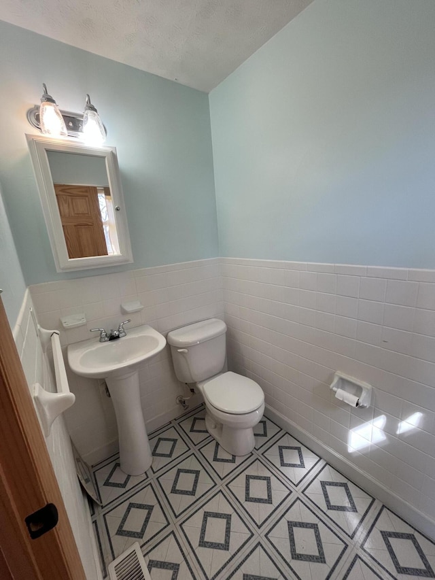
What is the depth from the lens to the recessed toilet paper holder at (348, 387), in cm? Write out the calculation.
Edges: (330, 384), (371, 401)
Physical size across the view ≈ 21.9 cm
Size in pixels = √((371 - 330)² + (401 - 384)²) = 44 px
Focal length ≈ 230 px
Distance = focal length · physical size / size in pixels = 230 · 21.9 / 44 = 114.5 cm
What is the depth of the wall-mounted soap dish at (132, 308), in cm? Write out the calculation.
Edges: (121, 309), (143, 305)
Physical size across the view ≈ 14.3 cm
Size in pixels = √((143 - 121)² + (309 - 305)²) = 22 px
Distance = focal length · physical size / size in pixels = 230 · 14.3 / 22 = 149.5 cm
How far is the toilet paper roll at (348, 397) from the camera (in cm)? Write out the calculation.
Edges: (335, 392), (357, 403)
Physical size across the view ≈ 12.1 cm
Size in pixels = √((357 - 335)² + (403 - 392)²) = 25 px
Distance = focal length · physical size / size in pixels = 230 · 12.1 / 25 = 111.3 cm
